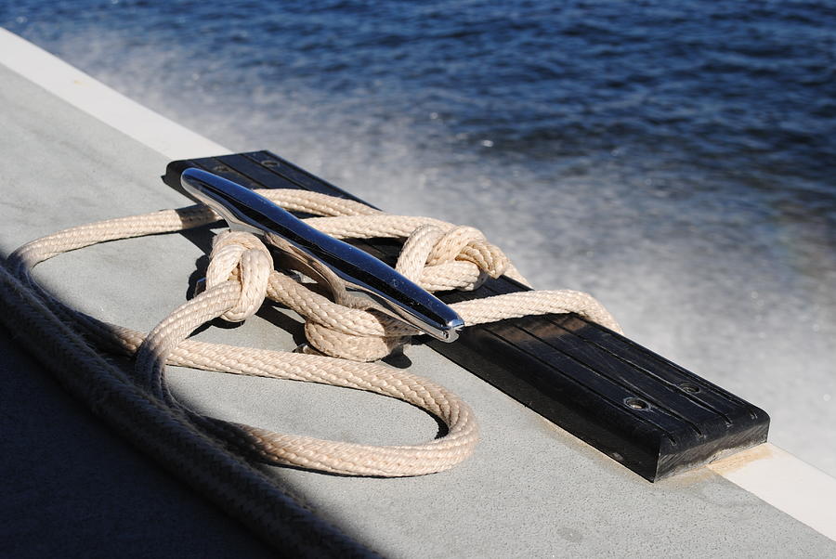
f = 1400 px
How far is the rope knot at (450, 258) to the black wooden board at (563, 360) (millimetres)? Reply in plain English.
They're about 153mm apart.

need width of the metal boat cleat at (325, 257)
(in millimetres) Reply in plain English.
It's about 37mm across.

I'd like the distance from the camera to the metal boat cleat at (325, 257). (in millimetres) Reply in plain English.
About 1119mm.

